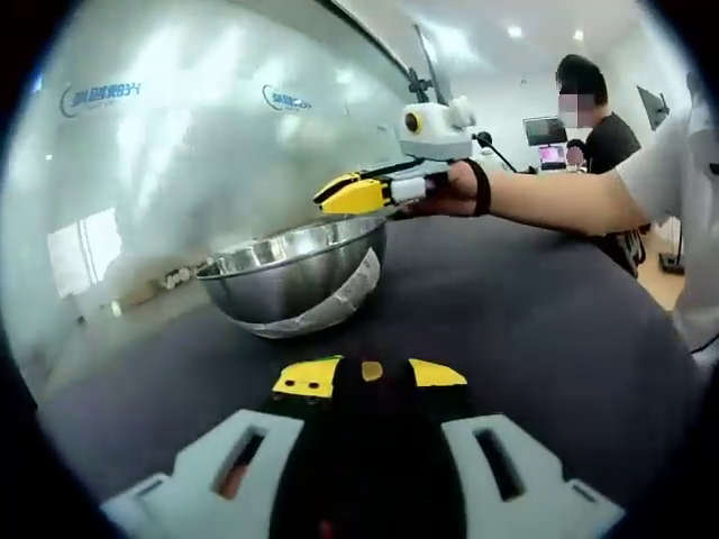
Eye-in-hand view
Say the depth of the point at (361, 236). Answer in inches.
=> about 6.8 inches
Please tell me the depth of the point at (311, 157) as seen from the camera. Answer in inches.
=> about 33.2 inches
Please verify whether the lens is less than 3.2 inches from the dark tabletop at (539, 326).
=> no
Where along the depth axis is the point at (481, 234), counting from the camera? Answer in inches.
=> about 17.5 inches
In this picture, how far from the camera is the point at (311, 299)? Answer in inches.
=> about 6.5 inches
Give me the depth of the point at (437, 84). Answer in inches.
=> about 26.3 inches
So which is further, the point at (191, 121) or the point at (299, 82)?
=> the point at (299, 82)
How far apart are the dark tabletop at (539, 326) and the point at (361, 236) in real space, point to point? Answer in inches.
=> about 6.5 inches
